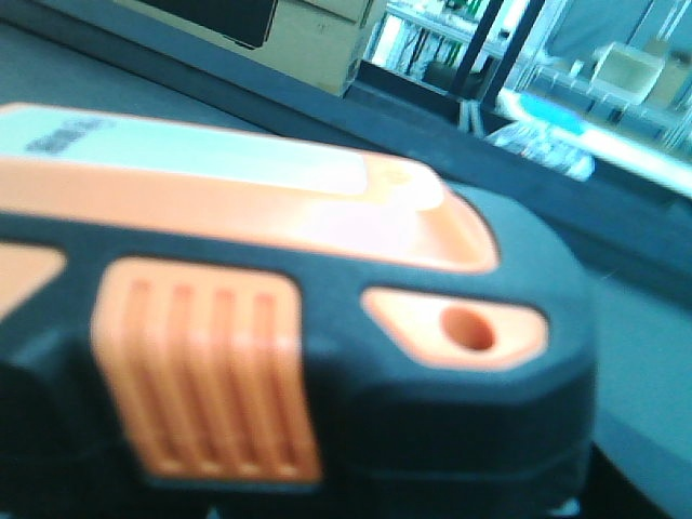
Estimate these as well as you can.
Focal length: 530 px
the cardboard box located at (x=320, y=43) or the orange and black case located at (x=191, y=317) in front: the orange and black case
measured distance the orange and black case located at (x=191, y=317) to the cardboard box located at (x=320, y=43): 71 cm
